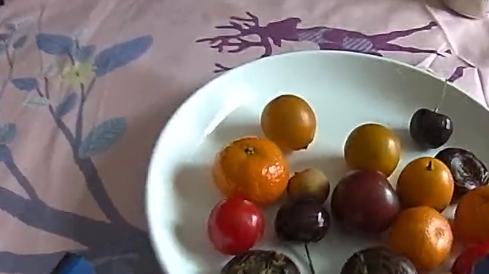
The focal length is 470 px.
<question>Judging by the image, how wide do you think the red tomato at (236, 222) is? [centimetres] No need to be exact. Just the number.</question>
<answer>3</answer>
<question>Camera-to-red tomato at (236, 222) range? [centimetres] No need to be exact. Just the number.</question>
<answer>24</answer>
